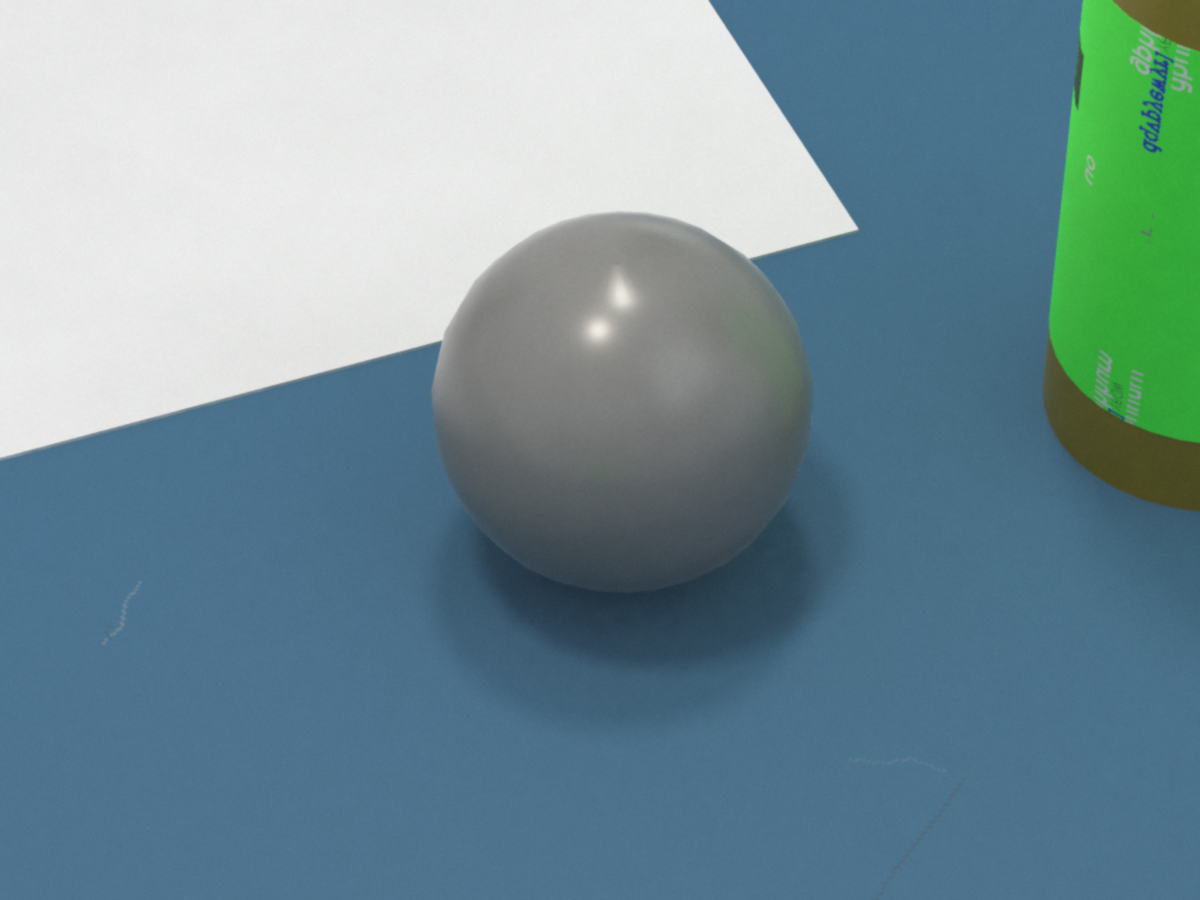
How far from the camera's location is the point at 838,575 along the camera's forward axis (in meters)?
0.417

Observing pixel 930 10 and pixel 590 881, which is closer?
pixel 590 881

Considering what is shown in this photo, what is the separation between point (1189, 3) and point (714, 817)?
0.427 ft

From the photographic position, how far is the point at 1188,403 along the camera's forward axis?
0.408 meters

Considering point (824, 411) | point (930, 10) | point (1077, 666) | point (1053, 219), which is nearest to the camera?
point (1077, 666)

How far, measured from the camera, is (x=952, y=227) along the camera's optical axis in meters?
0.473

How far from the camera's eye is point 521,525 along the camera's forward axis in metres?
0.388

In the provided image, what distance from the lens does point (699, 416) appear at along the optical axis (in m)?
0.378

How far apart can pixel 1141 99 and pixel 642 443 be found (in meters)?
0.084

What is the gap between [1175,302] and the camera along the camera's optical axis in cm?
39.5

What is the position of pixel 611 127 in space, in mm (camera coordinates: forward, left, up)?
(495, -2, 59)

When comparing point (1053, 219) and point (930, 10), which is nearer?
point (1053, 219)

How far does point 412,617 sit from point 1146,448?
11.6 cm

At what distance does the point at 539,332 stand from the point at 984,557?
8.4cm

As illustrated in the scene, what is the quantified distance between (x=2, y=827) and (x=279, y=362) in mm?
100

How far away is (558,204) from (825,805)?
5.48 inches

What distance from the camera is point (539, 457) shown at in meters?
0.380

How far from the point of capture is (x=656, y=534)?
384 millimetres

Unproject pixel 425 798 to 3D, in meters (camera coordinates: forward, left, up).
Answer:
(0.389, 0.025, -0.050)

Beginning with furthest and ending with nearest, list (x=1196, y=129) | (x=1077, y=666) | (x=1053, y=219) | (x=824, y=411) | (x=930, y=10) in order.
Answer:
(x=930, y=10) → (x=1053, y=219) → (x=824, y=411) → (x=1077, y=666) → (x=1196, y=129)

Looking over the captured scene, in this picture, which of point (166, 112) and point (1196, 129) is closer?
point (1196, 129)

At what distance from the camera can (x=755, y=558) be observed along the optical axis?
420 mm

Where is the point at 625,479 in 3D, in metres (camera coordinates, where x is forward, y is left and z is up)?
(0.378, -0.004, -0.004)
